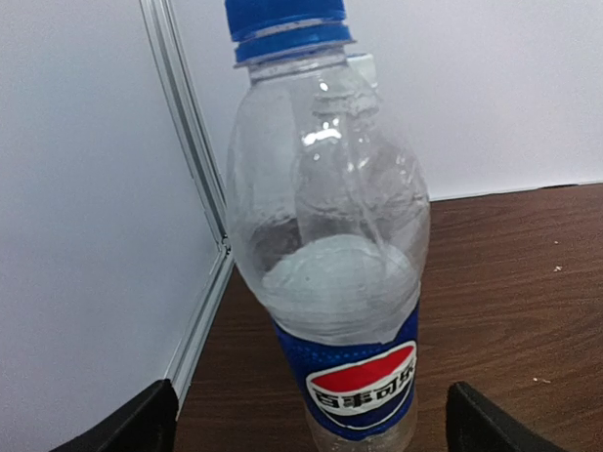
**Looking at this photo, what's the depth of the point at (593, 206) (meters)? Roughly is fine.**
0.33 metres

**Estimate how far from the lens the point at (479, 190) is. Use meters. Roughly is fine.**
0.45 metres

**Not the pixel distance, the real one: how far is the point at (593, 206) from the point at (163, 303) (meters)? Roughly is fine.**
0.57 metres

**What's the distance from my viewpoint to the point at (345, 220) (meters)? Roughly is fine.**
0.08 metres

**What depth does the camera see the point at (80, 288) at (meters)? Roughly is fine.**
0.22 metres

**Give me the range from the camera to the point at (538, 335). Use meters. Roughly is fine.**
0.21 metres

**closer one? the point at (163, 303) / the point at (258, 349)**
the point at (258, 349)

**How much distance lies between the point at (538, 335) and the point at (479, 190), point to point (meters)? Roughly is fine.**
0.29 metres

